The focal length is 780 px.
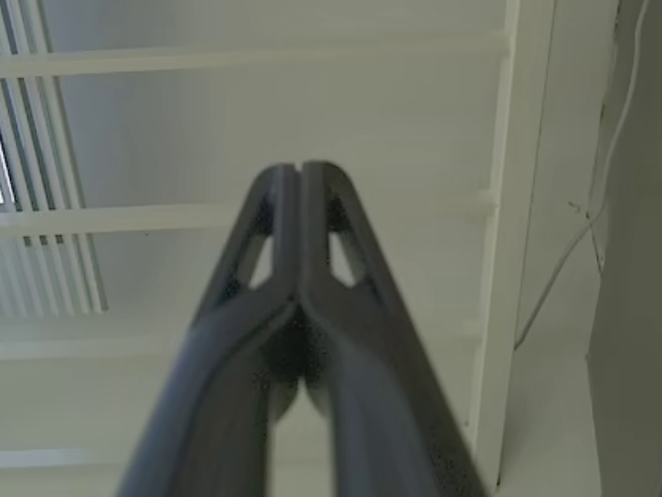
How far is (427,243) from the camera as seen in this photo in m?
1.190

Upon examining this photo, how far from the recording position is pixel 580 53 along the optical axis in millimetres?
1037

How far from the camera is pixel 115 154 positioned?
108.9 cm

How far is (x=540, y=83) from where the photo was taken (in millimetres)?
792

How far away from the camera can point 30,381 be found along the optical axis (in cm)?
125.1

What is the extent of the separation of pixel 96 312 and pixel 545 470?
2.242 ft

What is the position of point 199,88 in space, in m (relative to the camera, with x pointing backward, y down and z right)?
(-1.038, -0.217, -0.179)

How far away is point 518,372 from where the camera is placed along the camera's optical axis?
1.175 m

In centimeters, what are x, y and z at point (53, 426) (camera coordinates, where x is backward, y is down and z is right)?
(-124.3, 27.7, -43.4)

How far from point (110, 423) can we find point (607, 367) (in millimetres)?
736

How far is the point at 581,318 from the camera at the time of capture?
1.183 meters

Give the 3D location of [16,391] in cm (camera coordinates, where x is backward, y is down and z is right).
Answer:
(-124.8, 22.6, -49.8)

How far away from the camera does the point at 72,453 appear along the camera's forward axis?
3.998 ft

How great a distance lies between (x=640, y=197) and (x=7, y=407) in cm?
97.4

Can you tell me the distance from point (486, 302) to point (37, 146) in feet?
2.073

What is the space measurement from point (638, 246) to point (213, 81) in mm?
572

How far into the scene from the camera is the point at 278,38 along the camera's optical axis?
100.4cm
